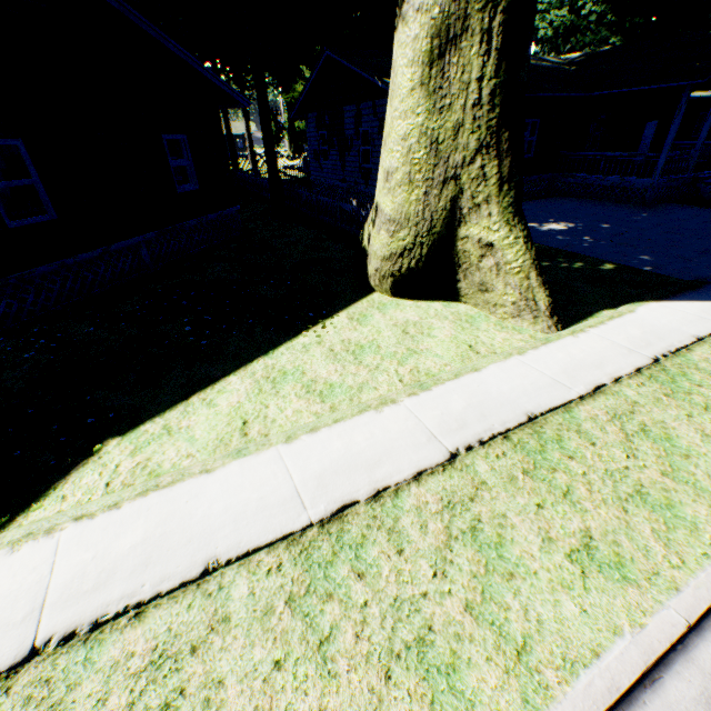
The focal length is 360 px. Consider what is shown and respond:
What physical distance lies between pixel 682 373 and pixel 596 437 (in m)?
2.28

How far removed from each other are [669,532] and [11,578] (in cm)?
592

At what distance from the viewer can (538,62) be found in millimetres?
19672

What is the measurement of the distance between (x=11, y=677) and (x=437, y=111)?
8914 millimetres

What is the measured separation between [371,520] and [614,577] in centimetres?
207

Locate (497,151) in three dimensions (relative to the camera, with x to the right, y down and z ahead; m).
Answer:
(2.58, -3.72, 6.48)

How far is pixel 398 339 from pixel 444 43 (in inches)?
205

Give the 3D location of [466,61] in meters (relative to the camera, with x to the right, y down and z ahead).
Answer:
(1.92, -5.11, 6.18)

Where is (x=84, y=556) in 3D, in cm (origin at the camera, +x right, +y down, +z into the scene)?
(-251, 186, 330)

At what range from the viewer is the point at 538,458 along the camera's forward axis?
4023 millimetres

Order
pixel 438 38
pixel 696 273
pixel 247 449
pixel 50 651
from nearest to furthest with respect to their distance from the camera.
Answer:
pixel 50 651, pixel 247 449, pixel 438 38, pixel 696 273

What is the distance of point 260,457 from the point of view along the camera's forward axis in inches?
167

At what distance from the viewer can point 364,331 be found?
23.0ft

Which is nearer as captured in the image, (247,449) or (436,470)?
(436,470)

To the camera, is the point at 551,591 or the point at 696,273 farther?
the point at 696,273

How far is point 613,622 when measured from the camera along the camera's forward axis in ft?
8.77

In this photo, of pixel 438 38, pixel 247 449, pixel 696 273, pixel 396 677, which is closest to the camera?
pixel 396 677

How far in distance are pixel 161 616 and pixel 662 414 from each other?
231 inches

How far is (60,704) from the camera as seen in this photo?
242 cm

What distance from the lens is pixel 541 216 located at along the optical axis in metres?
15.1

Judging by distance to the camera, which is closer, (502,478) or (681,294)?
(502,478)

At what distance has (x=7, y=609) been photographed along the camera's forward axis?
2.95m

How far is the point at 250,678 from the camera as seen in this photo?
8.18 ft
